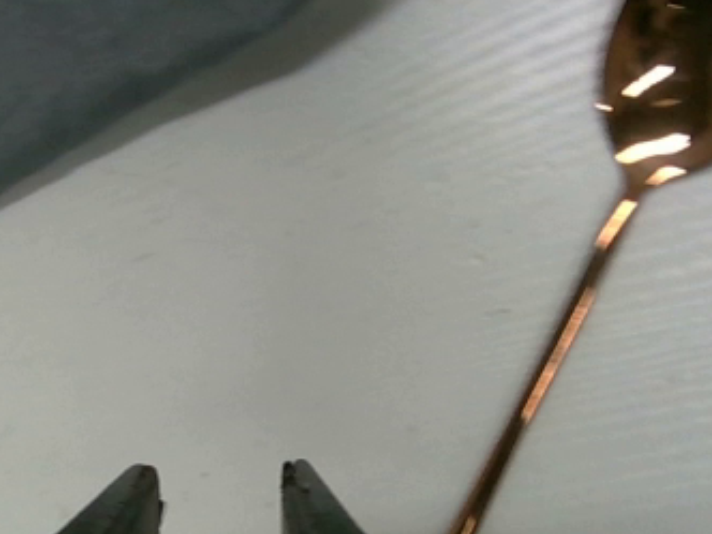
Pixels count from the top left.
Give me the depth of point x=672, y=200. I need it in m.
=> approx. 0.204 m
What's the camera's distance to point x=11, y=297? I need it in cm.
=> approx. 25.6 cm
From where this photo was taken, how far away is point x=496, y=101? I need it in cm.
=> approx. 21.7 cm
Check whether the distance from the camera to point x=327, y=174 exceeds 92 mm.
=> yep
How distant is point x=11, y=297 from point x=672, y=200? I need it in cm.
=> approx. 18.7 cm
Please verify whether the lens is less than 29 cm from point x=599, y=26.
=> yep
